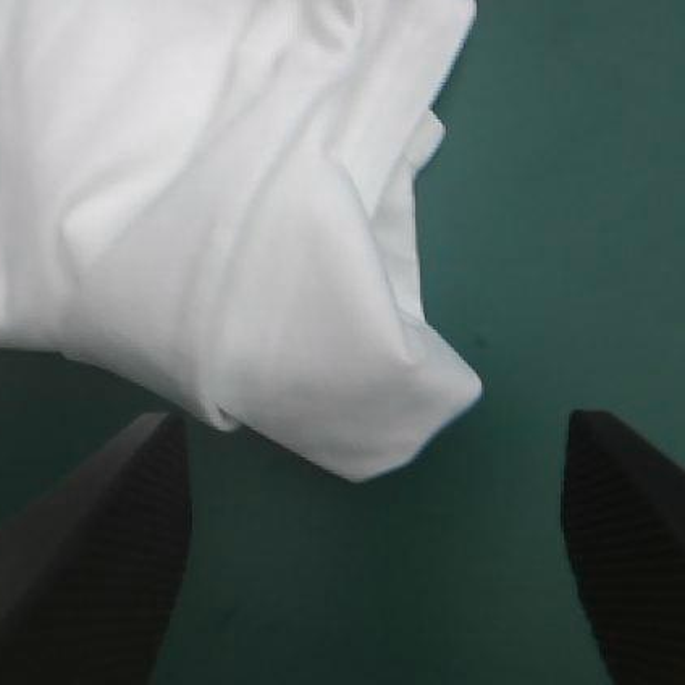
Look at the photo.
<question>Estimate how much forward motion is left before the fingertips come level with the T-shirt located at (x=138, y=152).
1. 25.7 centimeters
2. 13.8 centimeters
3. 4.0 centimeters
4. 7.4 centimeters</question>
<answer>2</answer>
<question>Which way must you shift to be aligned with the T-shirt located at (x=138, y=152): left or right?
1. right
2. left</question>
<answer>2</answer>
